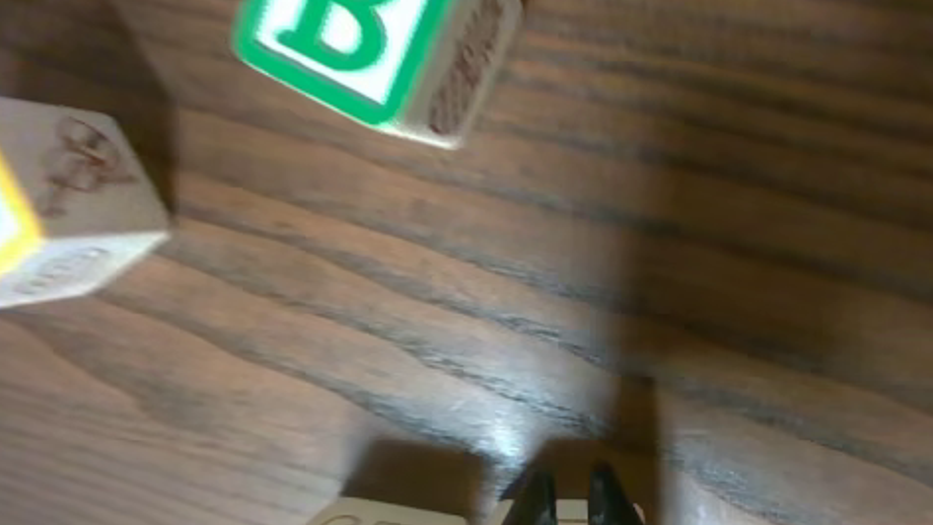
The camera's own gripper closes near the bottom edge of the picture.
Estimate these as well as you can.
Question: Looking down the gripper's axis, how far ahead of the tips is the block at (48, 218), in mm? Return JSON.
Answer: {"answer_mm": 33}

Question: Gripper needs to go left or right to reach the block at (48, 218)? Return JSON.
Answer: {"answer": "left"}

